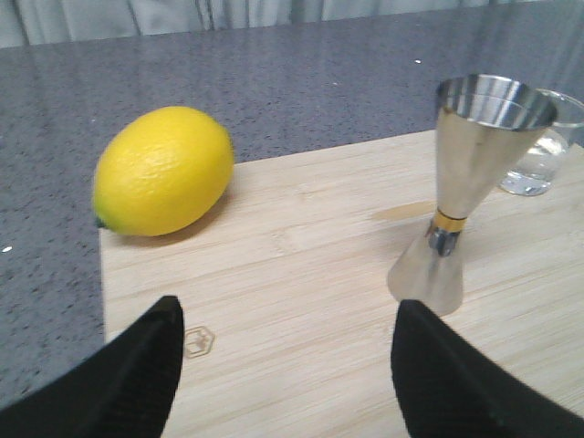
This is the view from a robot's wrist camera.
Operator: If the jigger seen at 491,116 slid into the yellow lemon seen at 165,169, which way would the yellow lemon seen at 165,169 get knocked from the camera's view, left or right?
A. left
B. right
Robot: A. left
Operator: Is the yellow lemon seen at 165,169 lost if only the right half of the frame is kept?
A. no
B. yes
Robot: B. yes
